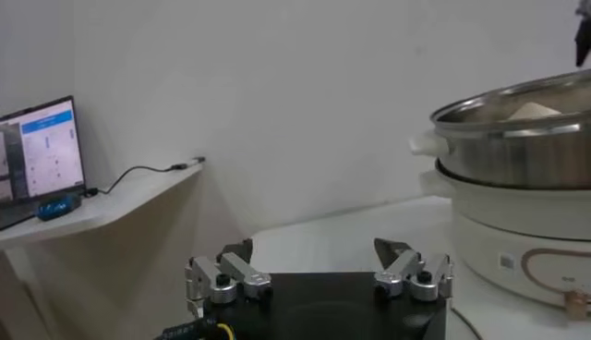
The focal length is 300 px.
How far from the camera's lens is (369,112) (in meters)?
0.688

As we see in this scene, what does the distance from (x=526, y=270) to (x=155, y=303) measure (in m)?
0.942

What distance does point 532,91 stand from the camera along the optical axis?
0.475 metres

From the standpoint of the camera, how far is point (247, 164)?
0.759m

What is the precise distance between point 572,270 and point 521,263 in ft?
0.140

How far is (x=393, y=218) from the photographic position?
650mm

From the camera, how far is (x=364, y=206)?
745 millimetres

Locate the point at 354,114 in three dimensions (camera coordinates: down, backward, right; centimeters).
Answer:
(-13.4, -69.4, 12.7)

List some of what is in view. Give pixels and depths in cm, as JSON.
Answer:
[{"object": "monitor", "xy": [42, 152], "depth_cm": 76.3}]

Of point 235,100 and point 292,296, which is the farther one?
point 235,100

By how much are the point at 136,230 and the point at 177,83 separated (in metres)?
0.432

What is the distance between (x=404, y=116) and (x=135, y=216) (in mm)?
754

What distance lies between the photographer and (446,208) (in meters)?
0.626

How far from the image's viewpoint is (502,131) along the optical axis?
305 millimetres

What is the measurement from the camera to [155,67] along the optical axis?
28.63 inches

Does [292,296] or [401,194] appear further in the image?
[401,194]

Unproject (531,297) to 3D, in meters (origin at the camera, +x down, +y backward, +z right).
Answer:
(0.143, -0.344, 0.267)

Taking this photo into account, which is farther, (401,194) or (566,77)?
(401,194)
